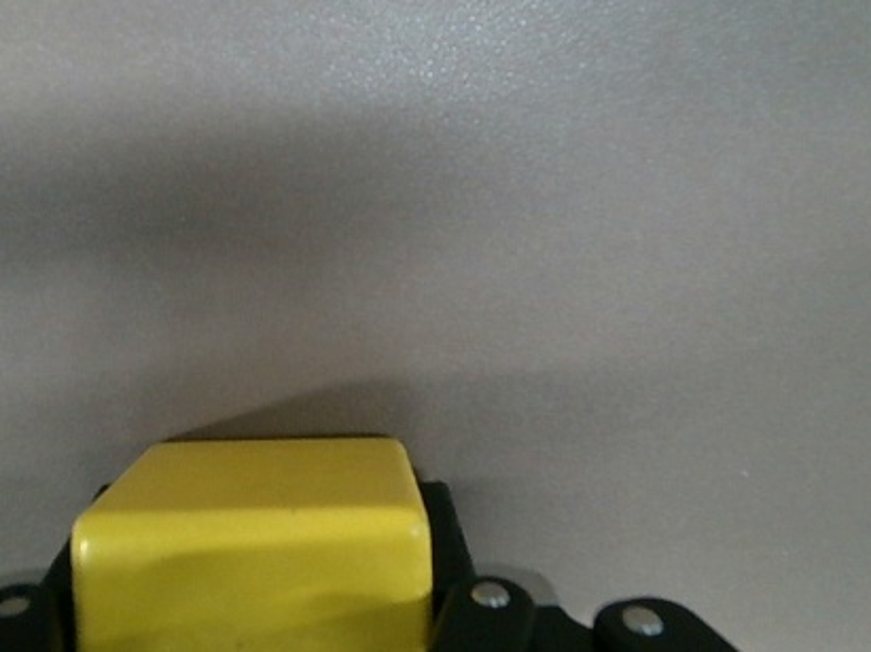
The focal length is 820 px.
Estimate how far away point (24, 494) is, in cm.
15.8
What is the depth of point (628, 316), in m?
0.15
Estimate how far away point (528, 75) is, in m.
0.15
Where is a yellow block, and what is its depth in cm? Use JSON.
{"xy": [253, 574], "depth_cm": 11.2}
